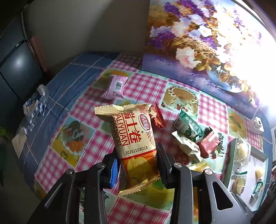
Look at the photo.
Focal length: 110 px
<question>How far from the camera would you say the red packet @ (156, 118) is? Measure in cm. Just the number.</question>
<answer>24.9</answer>
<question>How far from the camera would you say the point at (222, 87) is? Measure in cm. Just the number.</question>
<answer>27.7</answer>
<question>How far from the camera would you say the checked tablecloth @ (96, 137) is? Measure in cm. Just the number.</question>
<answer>25.3</answer>
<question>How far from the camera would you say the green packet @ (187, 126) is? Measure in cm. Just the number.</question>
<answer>22.1</answer>
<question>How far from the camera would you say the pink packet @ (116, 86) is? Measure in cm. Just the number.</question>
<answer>29.0</answer>
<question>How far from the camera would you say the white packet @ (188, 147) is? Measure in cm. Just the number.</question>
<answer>19.6</answer>
